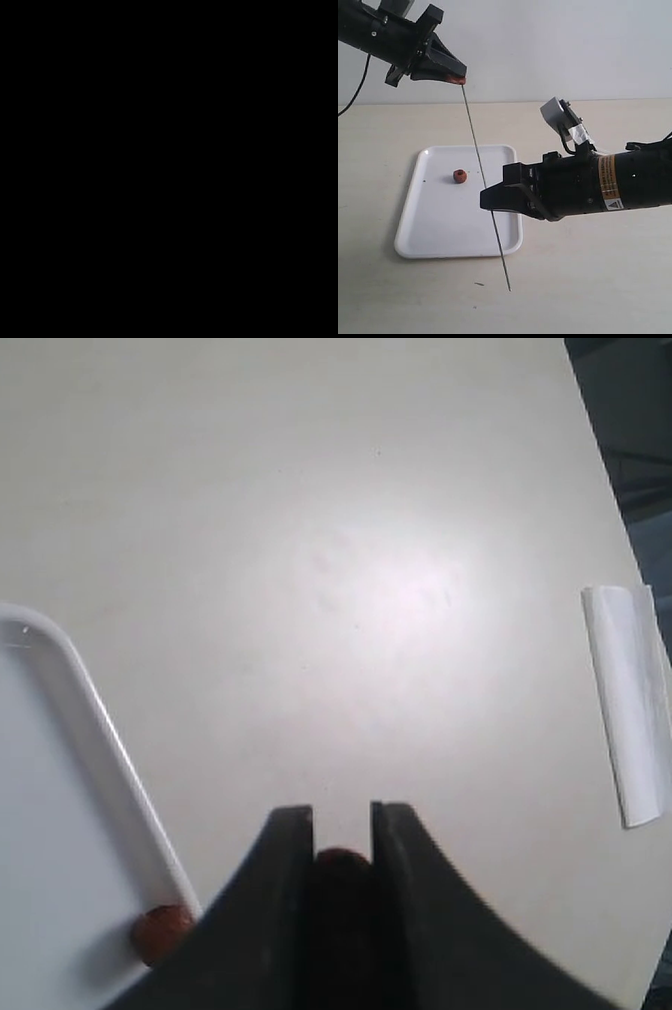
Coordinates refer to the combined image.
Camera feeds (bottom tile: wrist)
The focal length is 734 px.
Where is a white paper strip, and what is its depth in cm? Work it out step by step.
Pixel: (633, 705)
Edges: (615, 587), (655, 817)
Span in pixels = √((655 − 615)² + (817 − 587)²) = 233 px
Actual span ≈ 23.9 cm
Distance from the camera = focal length × actual span ÷ span in pixels = 734 × 23.9 ÷ 233 = 75.3 cm
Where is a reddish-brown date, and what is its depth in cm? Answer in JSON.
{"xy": [342, 871], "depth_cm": 11.3}
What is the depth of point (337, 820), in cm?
42.4
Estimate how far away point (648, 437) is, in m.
3.262
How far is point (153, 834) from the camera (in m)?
0.325
